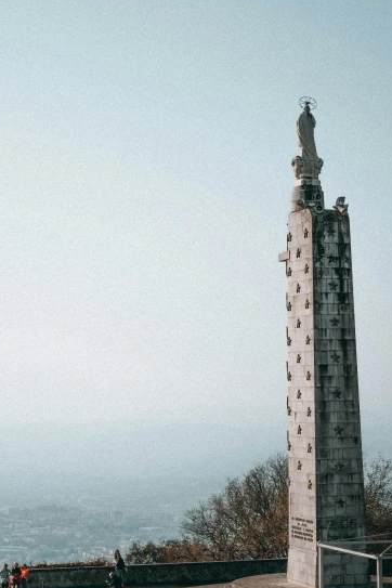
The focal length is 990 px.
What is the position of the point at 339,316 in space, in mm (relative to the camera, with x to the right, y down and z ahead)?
(5985, 952, 41290)

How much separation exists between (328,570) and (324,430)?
5.58 metres

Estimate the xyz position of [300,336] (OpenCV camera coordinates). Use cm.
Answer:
(442, 179, 4180)

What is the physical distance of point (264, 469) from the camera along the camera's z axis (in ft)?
216

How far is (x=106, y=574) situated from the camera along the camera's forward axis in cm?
4675

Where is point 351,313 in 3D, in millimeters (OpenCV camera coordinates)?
(6527, 823, 41586)

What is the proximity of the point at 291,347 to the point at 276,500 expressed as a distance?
21.9m

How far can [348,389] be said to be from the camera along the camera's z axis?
4091 cm

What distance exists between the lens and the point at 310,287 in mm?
41311

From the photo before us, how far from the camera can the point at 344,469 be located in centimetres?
4039

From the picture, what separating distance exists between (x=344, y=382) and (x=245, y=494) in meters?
24.2

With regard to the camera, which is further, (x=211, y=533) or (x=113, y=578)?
(x=211, y=533)

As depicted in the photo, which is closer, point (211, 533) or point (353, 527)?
point (353, 527)

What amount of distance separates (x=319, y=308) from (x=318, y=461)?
634 centimetres

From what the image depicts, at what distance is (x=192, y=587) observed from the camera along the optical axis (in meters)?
46.5

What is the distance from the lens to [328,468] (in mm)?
40195

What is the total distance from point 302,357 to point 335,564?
28.0 feet

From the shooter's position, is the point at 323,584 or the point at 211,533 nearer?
the point at 323,584

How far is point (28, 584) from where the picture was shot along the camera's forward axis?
46.0m

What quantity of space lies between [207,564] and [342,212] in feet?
61.9

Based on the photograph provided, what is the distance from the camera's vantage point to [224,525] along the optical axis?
204 ft
